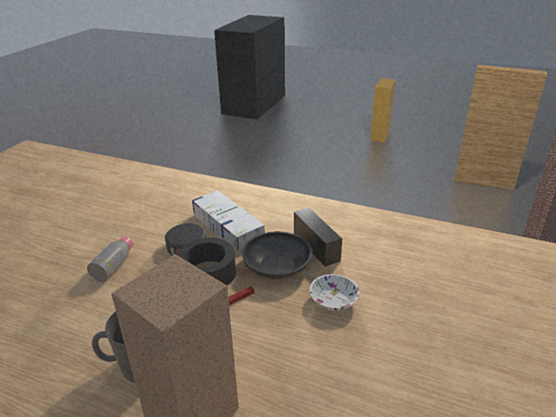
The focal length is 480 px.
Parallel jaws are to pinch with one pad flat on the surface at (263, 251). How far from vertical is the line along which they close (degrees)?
31
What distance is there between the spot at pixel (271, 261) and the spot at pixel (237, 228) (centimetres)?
10.1
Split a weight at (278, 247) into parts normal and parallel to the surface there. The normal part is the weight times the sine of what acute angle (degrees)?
57
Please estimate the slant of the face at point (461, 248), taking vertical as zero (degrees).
90
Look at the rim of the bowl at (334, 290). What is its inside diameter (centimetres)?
8.3
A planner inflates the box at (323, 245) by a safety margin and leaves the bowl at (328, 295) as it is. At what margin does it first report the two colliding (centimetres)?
5.4
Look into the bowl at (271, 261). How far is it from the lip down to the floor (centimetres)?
3.3
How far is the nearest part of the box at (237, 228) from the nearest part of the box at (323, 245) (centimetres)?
6.8
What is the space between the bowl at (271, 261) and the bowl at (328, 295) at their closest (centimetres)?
3.3
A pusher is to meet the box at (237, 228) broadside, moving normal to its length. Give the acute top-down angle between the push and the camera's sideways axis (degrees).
37
